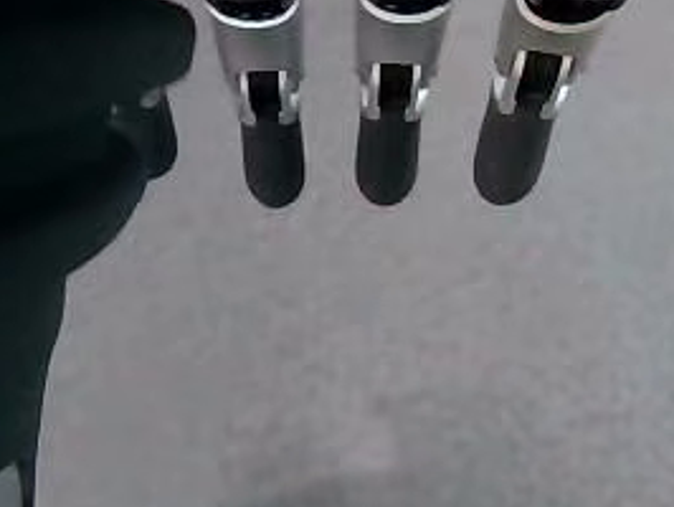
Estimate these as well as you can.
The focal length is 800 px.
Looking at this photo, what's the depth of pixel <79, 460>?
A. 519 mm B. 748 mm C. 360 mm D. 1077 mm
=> A
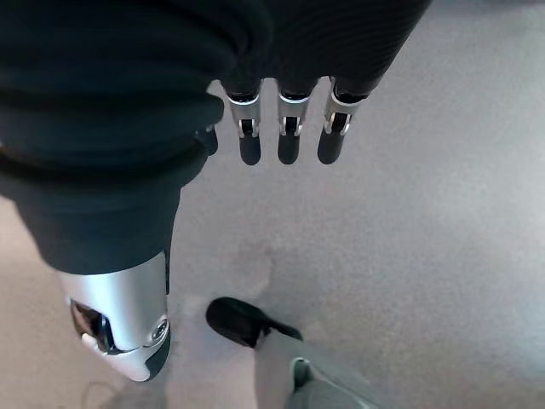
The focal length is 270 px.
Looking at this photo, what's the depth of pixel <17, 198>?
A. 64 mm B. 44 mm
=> A
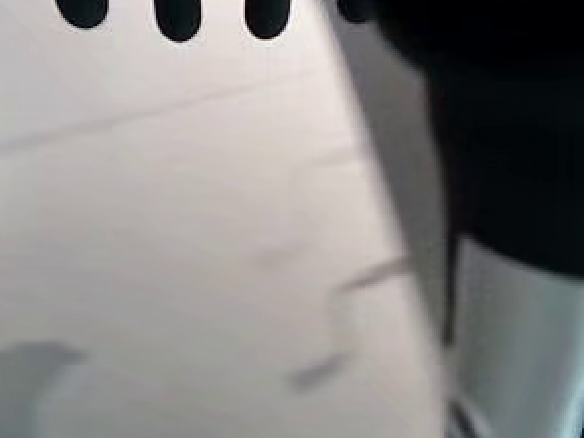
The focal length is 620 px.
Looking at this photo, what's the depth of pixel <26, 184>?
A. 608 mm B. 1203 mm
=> A
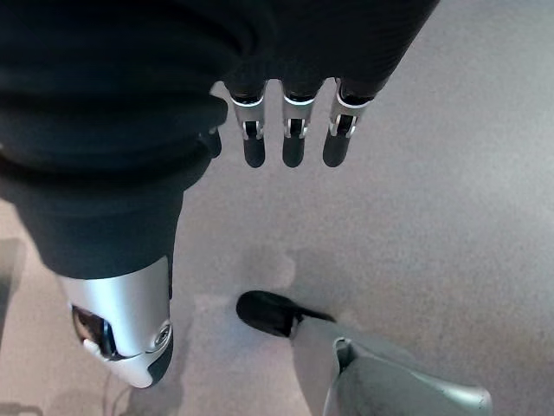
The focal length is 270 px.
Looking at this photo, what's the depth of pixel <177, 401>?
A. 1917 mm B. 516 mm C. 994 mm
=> B
